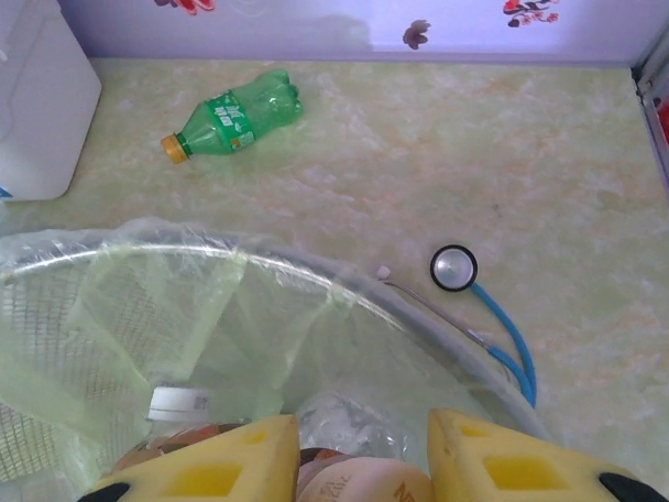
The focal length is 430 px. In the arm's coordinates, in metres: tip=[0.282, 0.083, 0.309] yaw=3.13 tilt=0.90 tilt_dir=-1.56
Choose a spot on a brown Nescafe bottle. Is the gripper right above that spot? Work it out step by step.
Brown Nescafe bottle: pixel (368, 501)
Spot straight below the gripper: (375, 466)
Error right in the picture ≈ 0.001 m
Error up in the picture ≈ -0.013 m
Picture right, in the arm's axes = (cos(yaw), sin(yaw)) = (cos(3.13), sin(3.13)) = (-1.000, 0.012)
Picture up, in the arm's axes = (-sin(yaw), cos(yaw)) = (-0.012, -1.000)
Move = error right × picture right + error up × picture up = 0.001 × (-1.000, 0.012) + (-0.013) × (-0.012, -1.000) = (-0.001, 0.013) m
New position = tip + move = (0.282, 0.083) + (-0.001, 0.013) = (0.281, 0.096) m
Length of the move = √((-0.001)² + 0.013²) = 0.013 m
Lined up (within 0.02 m)? 0.013 < 0.02, so yes
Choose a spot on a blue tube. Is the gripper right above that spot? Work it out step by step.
Blue tube: pixel (514, 330)
Spot straight below the gripper: (375, 466)
Error right in the picture ≈ 0.135 m
Error up in the picture ≈ 0.112 m
Picture right, in the arm's axes = (cos(yaw), sin(yaw)) = (cos(3.13), sin(3.13)) = (-1.000, 0.012)
Picture up, in the arm's axes = (-sin(yaw), cos(yaw)) = (-0.012, -1.000)
Move = error right × picture right + error up × picture up = 0.135 × (-1.000, 0.012) + 0.112 × (-0.012, -1.000) = (-0.136, -0.110) m
New position = tip + move = (0.282, 0.083) + (-0.136, -0.110) = (0.146, -0.027) m
Length of the move = √((-0.136)² + (-0.110)²) = 0.175 m
Lined up (within 0.02 m)? 0.175 ≥ 0.02, so no
